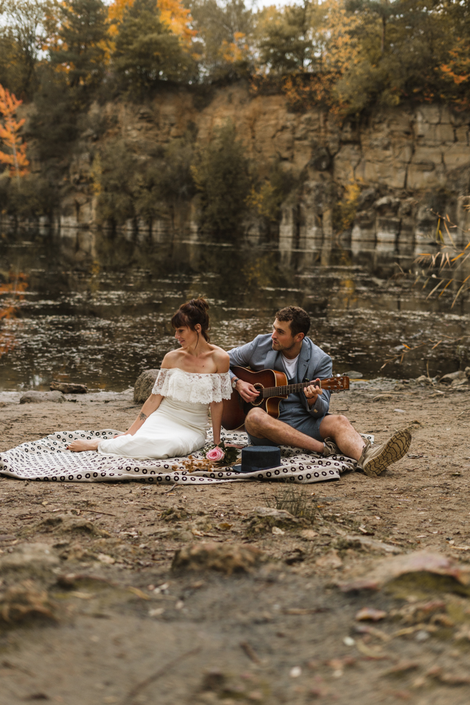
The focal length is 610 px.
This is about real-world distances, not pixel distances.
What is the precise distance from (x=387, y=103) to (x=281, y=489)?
4641cm

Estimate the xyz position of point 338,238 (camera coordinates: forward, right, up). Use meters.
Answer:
(44.91, 7.67, 8.41)

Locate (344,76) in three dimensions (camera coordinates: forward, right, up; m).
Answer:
(45.31, 8.15, 20.53)

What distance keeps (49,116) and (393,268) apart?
42.7m

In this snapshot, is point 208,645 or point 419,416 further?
point 419,416

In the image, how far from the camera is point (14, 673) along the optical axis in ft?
5.61

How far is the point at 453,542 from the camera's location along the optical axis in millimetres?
3332

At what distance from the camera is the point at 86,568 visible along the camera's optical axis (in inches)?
93.1

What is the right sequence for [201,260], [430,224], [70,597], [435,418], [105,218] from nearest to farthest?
1. [70,597]
2. [435,418]
3. [201,260]
4. [430,224]
5. [105,218]

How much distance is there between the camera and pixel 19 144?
189 ft

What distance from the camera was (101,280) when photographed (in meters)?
20.0

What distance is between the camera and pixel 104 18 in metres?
55.3

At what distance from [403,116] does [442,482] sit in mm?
46136

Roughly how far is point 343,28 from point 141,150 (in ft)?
62.1

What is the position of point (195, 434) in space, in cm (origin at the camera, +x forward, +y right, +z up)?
(534, -34, -72)

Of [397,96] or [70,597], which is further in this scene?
[397,96]

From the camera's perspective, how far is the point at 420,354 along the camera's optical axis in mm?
11266

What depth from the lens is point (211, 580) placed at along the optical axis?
7.42 feet

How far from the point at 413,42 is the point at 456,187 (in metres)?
10.7

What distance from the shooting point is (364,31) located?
44688 millimetres

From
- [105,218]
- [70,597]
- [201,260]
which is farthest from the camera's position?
[105,218]

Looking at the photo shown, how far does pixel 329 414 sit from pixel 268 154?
49439 mm

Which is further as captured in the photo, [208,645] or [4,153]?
[4,153]
